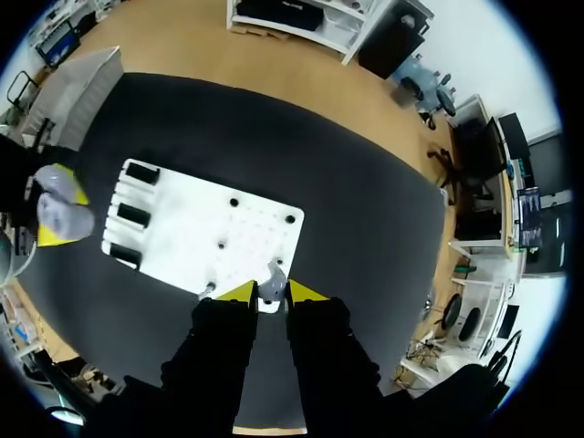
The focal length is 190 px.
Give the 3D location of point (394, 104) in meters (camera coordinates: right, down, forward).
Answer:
(1.086, -1.029, 1.373)

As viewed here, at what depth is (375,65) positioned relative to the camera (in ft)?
4.199

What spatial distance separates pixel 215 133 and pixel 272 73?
125.3 centimetres

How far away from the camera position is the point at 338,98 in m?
1.233

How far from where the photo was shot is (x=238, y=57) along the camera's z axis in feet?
3.637

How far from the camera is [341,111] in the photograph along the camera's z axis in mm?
1220

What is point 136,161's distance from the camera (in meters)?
0.239

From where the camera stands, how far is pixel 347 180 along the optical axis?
311 mm

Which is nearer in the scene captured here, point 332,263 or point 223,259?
point 223,259

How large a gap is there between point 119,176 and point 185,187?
0.126m

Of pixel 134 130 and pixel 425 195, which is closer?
pixel 134 130

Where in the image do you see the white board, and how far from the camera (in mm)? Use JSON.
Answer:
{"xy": [183, 229], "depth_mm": 246}

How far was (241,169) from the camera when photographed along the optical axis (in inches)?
10.93

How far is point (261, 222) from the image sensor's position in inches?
10.58

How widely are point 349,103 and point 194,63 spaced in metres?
1.235

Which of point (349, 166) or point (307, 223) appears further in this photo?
point (349, 166)

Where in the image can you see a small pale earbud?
(271, 278)

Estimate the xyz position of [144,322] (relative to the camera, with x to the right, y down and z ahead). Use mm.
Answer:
(-219, 178, 219)

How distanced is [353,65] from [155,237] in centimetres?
201.5
